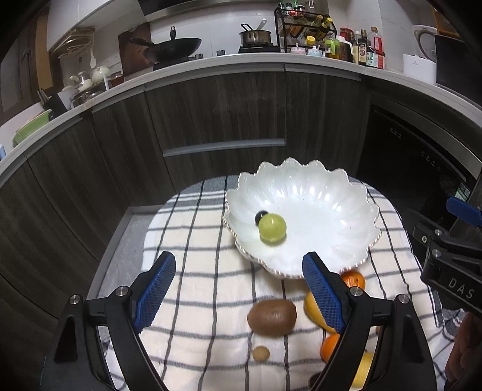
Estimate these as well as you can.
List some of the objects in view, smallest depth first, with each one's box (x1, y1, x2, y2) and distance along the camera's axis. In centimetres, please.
1. brown kiwi: [247, 299, 297, 337], 19.1 cm
2. yellow lemon: [304, 292, 336, 334], 20.8 cm
3. green grape: [258, 213, 286, 243], 30.6 cm
4. white scalloped bowl: [224, 158, 381, 279], 36.2 cm

